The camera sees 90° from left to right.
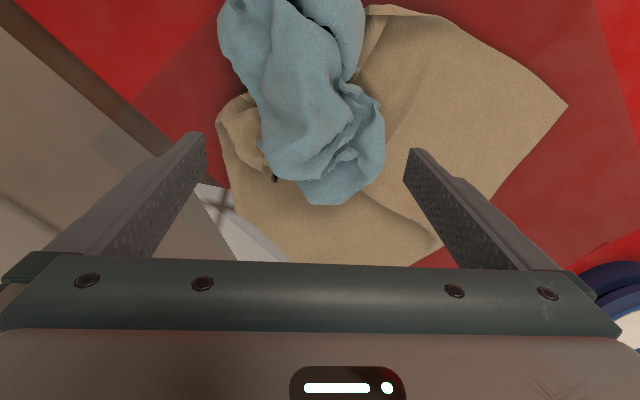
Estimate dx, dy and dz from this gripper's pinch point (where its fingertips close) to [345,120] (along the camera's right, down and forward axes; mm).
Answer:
(33, -54, 119)

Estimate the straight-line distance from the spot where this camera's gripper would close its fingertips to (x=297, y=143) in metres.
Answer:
0.103

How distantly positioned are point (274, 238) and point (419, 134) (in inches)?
9.47

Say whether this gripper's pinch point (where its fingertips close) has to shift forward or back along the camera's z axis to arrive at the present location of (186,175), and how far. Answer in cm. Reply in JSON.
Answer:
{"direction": "back", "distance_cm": 4.3}

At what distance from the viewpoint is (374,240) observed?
470mm

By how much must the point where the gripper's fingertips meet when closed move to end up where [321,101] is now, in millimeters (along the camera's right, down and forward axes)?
(9, -65, 93)

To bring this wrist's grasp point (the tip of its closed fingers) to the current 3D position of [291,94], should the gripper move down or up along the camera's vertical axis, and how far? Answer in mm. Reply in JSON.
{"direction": "up", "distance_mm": 70}

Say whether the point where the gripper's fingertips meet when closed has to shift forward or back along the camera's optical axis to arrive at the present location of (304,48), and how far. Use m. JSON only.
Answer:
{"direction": "forward", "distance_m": 0.070}

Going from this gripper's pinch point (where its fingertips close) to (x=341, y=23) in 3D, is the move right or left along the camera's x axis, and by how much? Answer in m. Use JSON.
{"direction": "right", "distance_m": 0.025}

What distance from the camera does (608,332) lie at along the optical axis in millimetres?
71

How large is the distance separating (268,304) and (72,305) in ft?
0.125

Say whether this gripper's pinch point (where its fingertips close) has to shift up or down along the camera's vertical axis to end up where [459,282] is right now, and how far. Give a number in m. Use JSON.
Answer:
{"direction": "down", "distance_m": 0.048}

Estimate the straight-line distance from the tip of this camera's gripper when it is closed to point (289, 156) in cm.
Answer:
10.7

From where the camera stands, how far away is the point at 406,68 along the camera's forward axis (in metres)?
0.354

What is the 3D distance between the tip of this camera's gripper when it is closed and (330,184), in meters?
0.167

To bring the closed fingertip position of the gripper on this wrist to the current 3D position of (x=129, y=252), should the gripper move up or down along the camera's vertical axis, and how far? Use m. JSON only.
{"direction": "down", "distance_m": 0.045}

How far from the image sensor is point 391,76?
0.360 meters

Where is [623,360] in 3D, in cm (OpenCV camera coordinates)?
(5.9, 3.1, 6.3)

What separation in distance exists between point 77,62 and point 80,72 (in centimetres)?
1.0

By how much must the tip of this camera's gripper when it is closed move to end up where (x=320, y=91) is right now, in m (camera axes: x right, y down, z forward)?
(0.008, -0.072, 0.086)
